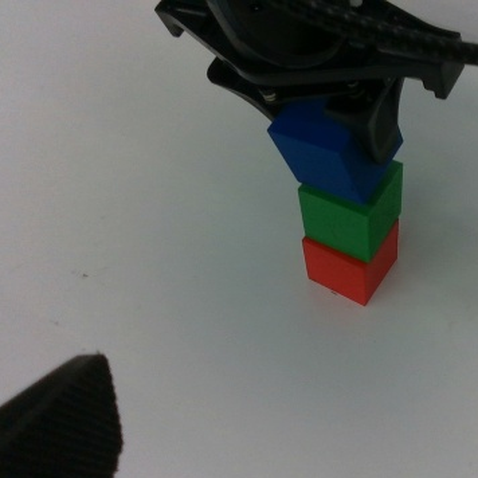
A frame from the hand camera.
what's the side-to-side gap from the fingers to the blue cube near (x=326, y=153)
Roughly is fine.
Left 9 mm.
Is the green cube near (x=351, y=212) within 20 mm of the gripper's line of approach?
No.
From the camera, how far is the green cube near (x=351, y=212)? Roughly is fine.
367 mm.
What's the distance to the blue cube near (x=326, y=153) from the camera position? Roughly is fine.
311 mm.
